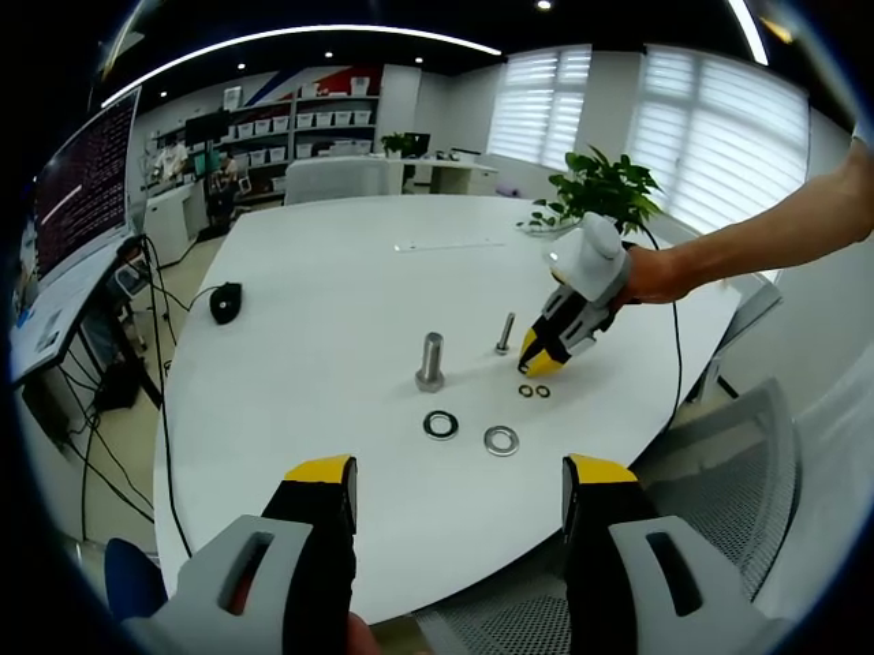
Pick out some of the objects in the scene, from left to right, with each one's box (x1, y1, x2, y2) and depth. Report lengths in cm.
1. black computer mouse: [209, 282, 242, 325]; 34.9 cm
2. white storage bin: [269, 146, 285, 162]; 313.0 cm
3. silver metal bolt: [415, 332, 444, 393]; 31.4 cm
4. green potted plant: [518, 146, 661, 235]; 75.0 cm

